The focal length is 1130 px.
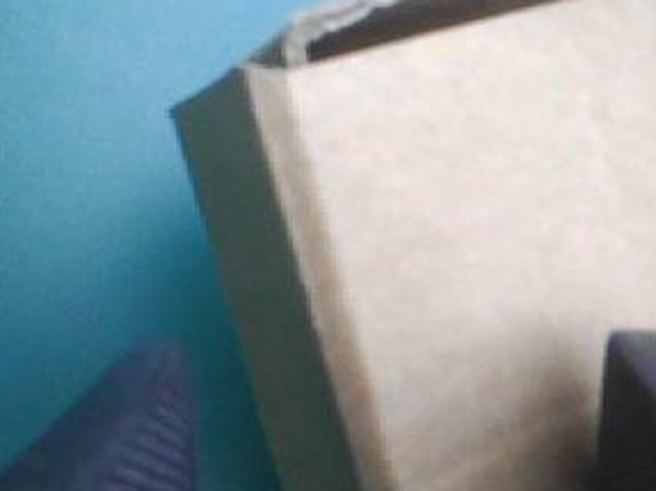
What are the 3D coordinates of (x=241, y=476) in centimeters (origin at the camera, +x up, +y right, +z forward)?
(-6.1, -2.3, 31.4)

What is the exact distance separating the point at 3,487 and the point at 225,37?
0.238 m

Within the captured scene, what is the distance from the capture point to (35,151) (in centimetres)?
30.6

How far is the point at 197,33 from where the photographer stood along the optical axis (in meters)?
0.316

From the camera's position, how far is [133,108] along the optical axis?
1.023 ft

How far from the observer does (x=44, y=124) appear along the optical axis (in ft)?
1.006

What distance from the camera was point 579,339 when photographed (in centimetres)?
13.4

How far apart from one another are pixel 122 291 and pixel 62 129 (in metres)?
0.047

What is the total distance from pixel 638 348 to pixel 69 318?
21.9 cm

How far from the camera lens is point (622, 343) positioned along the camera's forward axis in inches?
4.38

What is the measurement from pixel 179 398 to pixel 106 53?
0.693ft

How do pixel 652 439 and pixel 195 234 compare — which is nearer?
pixel 652 439

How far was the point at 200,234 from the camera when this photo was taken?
314mm

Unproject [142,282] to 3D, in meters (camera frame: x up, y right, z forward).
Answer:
(-0.009, -0.050, 0.310)

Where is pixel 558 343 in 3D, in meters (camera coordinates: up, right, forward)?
(-0.011, 0.027, 0.132)

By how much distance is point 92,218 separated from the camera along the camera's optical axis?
30.8cm

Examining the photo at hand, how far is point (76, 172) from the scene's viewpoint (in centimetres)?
30.8

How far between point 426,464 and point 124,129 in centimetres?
20.9

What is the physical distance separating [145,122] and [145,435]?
8.57 inches
